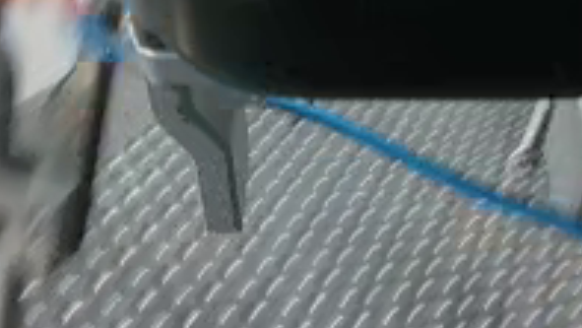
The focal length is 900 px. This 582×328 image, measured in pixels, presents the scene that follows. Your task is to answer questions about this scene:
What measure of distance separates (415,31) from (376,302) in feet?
1.04

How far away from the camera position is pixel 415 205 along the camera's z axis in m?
0.47

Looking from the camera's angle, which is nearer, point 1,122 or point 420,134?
point 1,122

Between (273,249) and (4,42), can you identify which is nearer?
(4,42)

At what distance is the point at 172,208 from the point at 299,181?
0.08m

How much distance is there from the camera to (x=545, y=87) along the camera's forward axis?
9.3cm

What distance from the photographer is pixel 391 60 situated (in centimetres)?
9.1

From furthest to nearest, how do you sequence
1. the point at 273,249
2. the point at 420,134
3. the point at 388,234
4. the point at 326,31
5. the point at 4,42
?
the point at 420,134, the point at 388,234, the point at 273,249, the point at 4,42, the point at 326,31

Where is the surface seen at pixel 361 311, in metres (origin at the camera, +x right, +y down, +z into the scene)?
(0.031, 0.064, 0.388)

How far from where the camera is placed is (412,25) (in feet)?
0.29

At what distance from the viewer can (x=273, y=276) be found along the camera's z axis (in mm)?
394

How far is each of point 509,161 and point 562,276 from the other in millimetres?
108

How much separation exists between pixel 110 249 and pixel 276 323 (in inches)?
3.05

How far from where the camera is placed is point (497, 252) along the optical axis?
0.45 metres

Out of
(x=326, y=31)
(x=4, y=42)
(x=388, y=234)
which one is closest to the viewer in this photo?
(x=326, y=31)

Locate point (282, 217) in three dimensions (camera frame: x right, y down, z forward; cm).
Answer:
(-0.4, 2.6, 43.4)

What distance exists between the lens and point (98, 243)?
15.16 inches

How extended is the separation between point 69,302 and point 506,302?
7.79 inches

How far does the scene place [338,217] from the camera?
445 mm

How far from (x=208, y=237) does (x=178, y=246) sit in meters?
0.02

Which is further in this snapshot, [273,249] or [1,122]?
[273,249]

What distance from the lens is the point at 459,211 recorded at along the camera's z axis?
478 mm

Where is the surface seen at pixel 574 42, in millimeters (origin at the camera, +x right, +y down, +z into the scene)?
(28, -12, 89)
